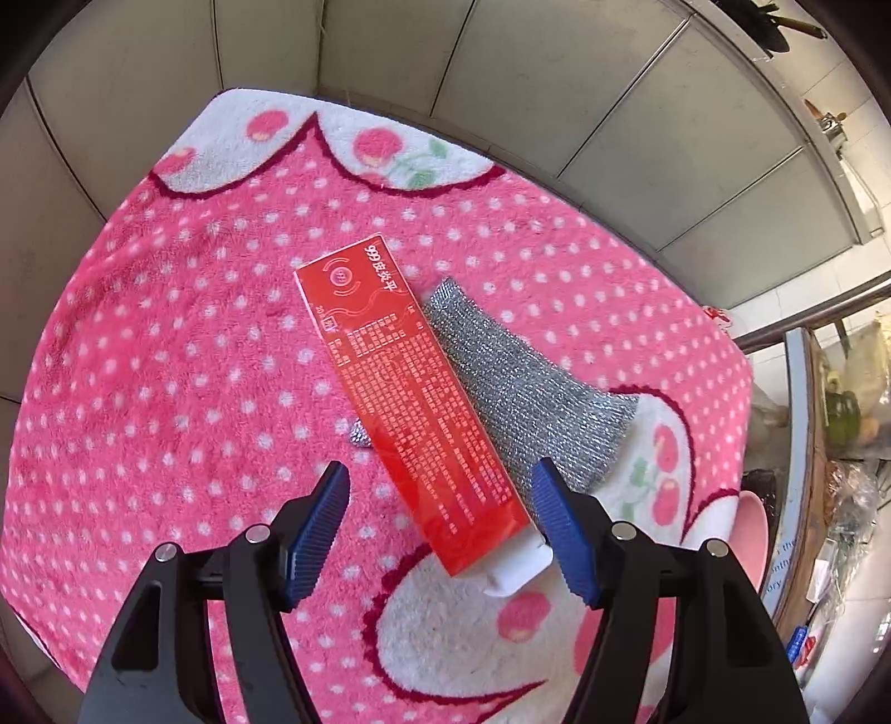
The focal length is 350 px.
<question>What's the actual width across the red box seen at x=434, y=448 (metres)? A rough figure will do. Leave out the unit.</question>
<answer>0.04</answer>
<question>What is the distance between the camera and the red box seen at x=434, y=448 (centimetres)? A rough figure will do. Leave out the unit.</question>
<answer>12</answer>
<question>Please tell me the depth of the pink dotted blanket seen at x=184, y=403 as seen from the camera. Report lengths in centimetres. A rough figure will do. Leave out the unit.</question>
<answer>13</answer>
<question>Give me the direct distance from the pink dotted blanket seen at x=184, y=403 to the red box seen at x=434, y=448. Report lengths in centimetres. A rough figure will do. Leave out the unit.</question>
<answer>12</answer>
